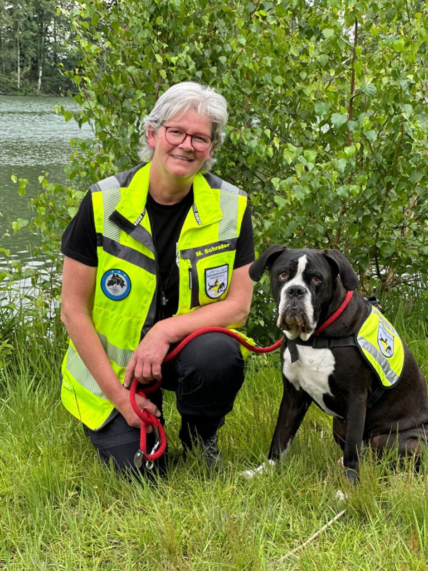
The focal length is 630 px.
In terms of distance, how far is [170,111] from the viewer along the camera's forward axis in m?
2.71

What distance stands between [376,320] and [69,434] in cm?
152

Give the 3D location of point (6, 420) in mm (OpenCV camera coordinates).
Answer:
(-1074, 701, 3252)

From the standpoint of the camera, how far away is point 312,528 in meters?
2.24

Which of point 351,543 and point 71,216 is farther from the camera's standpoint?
point 71,216

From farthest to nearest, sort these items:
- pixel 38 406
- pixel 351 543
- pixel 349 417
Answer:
pixel 38 406 → pixel 349 417 → pixel 351 543

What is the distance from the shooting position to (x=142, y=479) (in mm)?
2475

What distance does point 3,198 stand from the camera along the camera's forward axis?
36.4ft

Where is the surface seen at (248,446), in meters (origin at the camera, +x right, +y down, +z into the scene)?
(0.16, 0.76, 2.95)

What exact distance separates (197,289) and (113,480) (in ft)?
2.90

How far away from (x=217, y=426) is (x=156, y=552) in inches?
31.5

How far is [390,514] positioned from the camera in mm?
2295

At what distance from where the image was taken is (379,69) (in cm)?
354

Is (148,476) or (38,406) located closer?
(148,476)

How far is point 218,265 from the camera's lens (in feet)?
9.27

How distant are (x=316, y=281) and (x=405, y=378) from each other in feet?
2.08

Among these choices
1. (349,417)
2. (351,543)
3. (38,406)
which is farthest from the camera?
(38,406)

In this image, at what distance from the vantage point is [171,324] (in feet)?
8.87

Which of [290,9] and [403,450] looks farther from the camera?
[290,9]

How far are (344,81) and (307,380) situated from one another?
6.31ft

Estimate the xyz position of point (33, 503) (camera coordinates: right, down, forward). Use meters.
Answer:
(-0.70, 0.84, 2.42)

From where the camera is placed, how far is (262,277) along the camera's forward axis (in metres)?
3.87

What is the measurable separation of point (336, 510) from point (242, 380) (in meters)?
0.69
